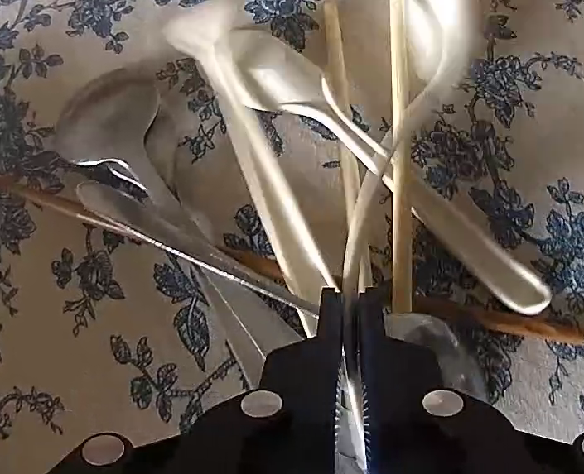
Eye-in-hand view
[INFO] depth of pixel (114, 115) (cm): 17
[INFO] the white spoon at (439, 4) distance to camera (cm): 18
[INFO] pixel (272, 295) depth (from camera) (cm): 15
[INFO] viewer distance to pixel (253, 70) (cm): 17
